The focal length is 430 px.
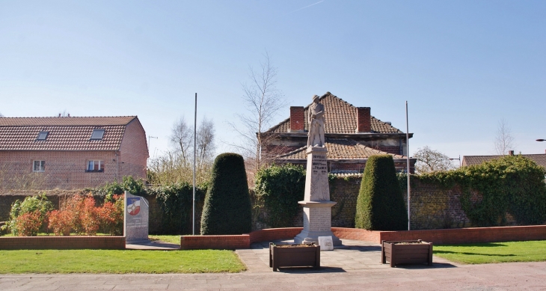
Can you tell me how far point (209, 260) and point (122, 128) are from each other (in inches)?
961

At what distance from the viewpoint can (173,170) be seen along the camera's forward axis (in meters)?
24.1

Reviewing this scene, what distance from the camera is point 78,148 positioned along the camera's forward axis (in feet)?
105

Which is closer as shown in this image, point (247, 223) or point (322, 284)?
point (322, 284)

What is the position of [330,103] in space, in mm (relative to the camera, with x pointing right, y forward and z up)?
(4426, 33156, 3198)

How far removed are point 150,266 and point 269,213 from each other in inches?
388

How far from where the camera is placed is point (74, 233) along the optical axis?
17.0 meters

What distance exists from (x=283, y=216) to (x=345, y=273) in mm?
9670

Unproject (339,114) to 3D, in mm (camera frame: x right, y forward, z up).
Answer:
(4883, 32031, 2317)

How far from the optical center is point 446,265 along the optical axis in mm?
11672

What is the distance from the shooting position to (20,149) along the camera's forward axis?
3194 centimetres

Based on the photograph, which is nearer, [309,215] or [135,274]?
[135,274]

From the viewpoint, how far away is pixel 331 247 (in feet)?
48.7

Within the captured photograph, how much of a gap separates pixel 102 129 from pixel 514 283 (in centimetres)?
3086

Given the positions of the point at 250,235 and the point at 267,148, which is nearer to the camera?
the point at 250,235

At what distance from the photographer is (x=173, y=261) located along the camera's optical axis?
11844mm

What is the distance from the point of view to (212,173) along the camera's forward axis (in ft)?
55.3

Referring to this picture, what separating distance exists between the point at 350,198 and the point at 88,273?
13.3 metres

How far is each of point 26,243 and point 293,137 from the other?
1875 cm

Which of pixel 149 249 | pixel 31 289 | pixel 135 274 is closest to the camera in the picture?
pixel 31 289

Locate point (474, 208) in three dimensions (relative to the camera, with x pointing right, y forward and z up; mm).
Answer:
(9662, 20812, -3011)

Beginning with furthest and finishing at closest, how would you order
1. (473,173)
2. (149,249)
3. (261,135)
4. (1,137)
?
(1,137) > (261,135) > (473,173) > (149,249)

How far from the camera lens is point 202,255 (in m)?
13.1
